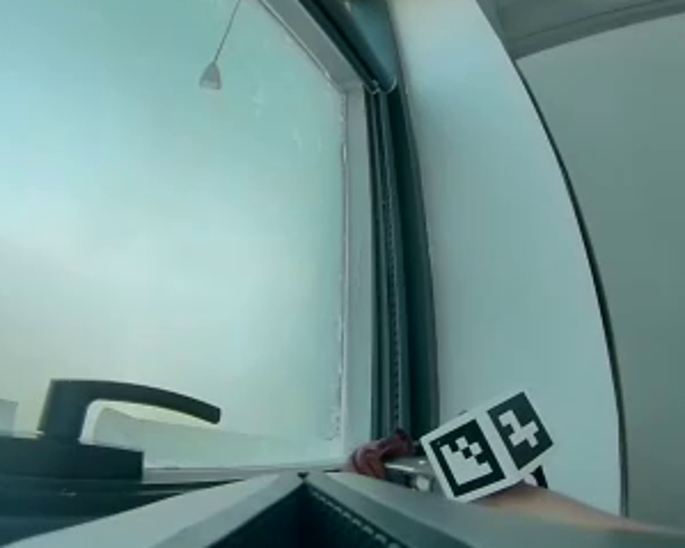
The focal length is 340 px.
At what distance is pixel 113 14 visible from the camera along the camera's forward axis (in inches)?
10.94

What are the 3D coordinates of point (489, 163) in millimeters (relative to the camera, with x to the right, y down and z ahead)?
(271, -204, 622)

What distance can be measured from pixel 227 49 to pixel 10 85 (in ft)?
1.027

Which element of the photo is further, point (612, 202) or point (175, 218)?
point (612, 202)

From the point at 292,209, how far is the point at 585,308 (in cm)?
44.1

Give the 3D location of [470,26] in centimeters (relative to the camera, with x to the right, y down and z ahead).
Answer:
(33.3, -62.2, 77.8)

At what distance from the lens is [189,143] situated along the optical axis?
1.117 feet

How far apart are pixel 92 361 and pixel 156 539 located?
0.208 meters

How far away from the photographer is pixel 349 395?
0.489 m

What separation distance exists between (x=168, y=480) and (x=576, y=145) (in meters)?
0.737

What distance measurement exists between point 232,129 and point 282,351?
0.282 metres

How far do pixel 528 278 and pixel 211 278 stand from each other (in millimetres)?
457

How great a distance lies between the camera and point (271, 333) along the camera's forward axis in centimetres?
39.1

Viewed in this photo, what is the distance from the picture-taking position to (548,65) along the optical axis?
2.056 feet

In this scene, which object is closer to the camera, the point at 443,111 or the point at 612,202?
the point at 612,202

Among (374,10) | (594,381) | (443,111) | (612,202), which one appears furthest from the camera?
(374,10)

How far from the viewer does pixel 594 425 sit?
15.47 inches

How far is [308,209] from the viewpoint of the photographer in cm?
52.0

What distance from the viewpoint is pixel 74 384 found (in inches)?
6.62

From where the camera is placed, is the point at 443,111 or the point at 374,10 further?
the point at 374,10

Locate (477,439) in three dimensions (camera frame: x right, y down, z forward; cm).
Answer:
(10.8, 12.5, 24.7)

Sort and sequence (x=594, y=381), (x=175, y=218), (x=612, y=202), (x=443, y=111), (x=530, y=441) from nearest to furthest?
1. (x=530, y=441)
2. (x=175, y=218)
3. (x=594, y=381)
4. (x=612, y=202)
5. (x=443, y=111)

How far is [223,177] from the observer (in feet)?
1.232
